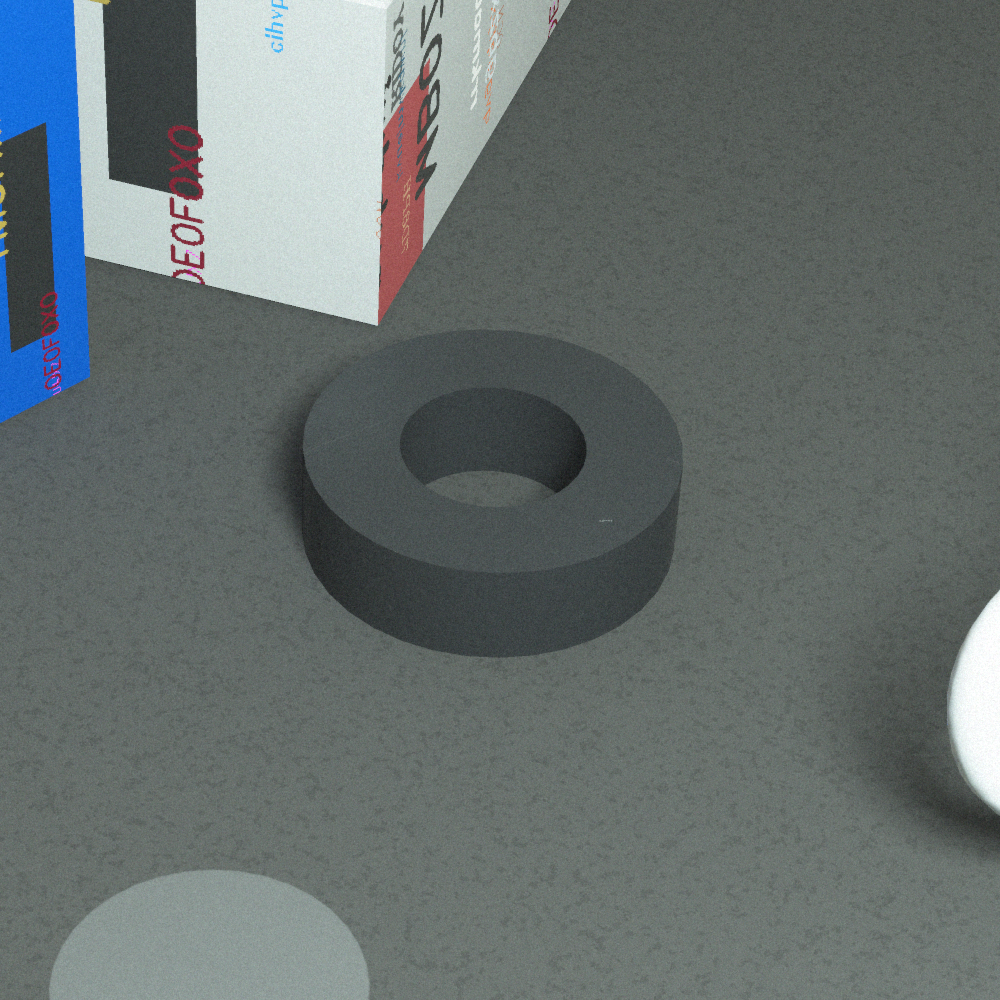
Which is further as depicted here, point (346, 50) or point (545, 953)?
point (346, 50)

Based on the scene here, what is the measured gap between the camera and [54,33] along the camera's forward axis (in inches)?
21.82

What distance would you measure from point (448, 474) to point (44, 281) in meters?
0.08

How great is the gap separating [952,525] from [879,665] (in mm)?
40

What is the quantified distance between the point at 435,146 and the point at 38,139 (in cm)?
9.4

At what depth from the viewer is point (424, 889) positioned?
20.26 inches

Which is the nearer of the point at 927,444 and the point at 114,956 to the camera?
the point at 114,956

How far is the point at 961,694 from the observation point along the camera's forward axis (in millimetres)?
480

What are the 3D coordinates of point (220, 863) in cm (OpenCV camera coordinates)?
(-4.3, 5.7, 51.7)

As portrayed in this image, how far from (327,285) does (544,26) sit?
0.339 ft

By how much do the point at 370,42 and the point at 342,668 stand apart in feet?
0.37

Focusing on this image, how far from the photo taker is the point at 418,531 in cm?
55.0

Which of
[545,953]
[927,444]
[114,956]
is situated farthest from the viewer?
[927,444]

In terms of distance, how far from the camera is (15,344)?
0.59 metres

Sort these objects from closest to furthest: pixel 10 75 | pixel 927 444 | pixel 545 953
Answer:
pixel 545 953 → pixel 10 75 → pixel 927 444

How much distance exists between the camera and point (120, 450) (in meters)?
0.59

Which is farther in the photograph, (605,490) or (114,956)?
(605,490)

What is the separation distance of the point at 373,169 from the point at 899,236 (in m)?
0.12

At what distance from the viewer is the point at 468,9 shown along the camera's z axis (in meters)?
0.63

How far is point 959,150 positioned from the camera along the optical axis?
67.6cm

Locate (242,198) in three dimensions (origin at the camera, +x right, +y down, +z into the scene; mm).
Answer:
(-47, -56, 612)

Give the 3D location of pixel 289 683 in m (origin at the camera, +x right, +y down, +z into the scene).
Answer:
(-0.035, 0.030, 0.548)

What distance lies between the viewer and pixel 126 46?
0.60 m
